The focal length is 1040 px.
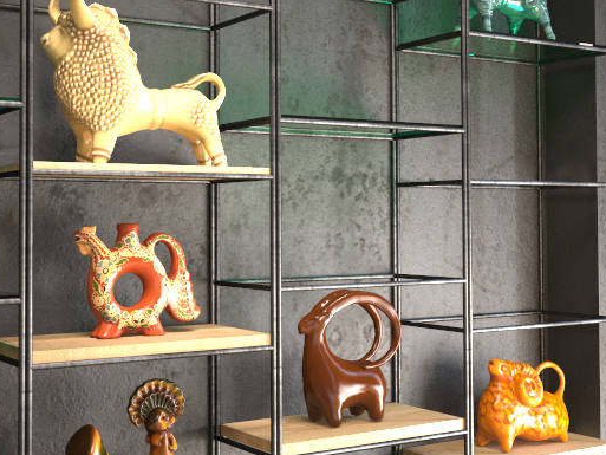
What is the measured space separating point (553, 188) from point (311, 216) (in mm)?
738

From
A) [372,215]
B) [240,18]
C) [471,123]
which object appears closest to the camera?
[240,18]

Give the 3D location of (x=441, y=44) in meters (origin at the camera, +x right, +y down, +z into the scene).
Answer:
(0.34, -0.45, 2.52)

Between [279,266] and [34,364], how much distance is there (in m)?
0.51

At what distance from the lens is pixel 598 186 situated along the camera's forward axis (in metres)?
2.57

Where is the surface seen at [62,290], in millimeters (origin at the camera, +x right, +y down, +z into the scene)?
(-484, 125, 2120)

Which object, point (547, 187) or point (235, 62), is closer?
point (235, 62)

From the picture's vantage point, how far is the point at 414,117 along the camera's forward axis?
260 cm

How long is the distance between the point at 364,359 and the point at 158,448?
523 millimetres

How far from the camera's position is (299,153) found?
7.94 ft

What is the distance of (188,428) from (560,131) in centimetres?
128

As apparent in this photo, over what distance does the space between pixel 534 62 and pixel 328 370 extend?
3.61ft

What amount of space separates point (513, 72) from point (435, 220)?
482 mm

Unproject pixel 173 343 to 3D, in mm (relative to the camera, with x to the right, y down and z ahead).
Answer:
(-241, 215, 1962)

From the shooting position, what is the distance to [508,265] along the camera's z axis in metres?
2.77

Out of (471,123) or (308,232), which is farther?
(471,123)

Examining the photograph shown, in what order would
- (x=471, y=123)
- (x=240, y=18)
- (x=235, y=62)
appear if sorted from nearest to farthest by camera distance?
(x=240, y=18) < (x=235, y=62) < (x=471, y=123)

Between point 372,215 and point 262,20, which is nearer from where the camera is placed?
point 262,20

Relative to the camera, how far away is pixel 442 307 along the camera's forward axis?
265 cm

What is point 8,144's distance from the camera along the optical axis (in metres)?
2.06

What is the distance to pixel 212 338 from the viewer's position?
2.00 m

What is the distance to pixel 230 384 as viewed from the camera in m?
2.32

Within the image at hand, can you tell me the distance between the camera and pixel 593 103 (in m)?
2.69
